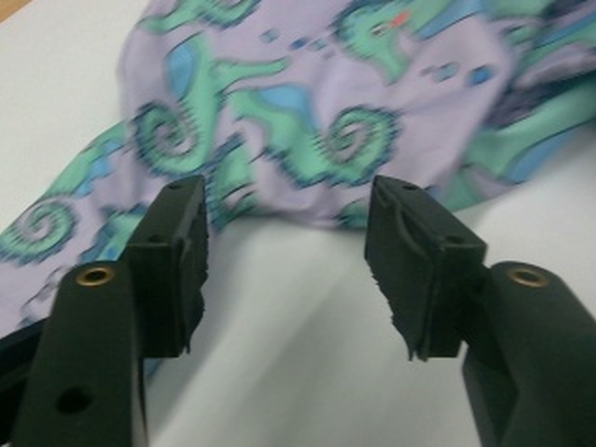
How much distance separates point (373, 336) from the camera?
0.441 ft

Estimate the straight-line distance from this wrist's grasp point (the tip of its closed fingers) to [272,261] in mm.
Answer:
43

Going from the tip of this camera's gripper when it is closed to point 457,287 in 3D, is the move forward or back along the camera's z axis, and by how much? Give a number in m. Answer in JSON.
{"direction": "back", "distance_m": 0.031}

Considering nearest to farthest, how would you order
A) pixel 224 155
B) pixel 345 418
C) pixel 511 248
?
pixel 345 418 → pixel 511 248 → pixel 224 155

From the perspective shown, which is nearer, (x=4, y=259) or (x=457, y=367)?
(x=457, y=367)

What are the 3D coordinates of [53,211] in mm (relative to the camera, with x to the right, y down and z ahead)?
(-107, -5, 166)

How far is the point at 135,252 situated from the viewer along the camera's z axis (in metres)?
0.076

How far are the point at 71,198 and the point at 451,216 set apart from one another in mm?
153

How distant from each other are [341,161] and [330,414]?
0.298 ft

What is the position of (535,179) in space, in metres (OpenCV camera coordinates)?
(0.086, -0.016, 0.156)

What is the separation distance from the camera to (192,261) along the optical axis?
0.088 metres

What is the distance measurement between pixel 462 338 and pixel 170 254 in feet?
0.198

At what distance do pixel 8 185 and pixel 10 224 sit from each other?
31 mm

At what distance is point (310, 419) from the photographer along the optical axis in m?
0.123

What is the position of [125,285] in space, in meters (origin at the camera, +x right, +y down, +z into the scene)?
(-0.031, 0.011, 0.070)

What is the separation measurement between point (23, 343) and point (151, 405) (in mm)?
75

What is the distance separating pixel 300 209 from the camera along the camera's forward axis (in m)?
0.155

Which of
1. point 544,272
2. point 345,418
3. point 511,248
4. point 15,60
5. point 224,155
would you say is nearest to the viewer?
point 544,272

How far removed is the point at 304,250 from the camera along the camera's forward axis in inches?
6.01

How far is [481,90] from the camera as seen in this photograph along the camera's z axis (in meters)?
0.152

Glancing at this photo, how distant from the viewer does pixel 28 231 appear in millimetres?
165

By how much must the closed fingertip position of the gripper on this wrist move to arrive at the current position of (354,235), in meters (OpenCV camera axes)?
(0.021, 0.002, 0.040)

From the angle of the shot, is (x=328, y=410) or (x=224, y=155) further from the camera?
(x=224, y=155)

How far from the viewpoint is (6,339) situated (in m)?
0.065

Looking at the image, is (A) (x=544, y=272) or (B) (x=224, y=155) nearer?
(A) (x=544, y=272)

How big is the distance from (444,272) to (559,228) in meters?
0.090

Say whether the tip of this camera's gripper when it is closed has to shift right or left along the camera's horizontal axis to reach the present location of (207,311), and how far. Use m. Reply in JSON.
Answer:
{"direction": "left", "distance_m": 0.032}
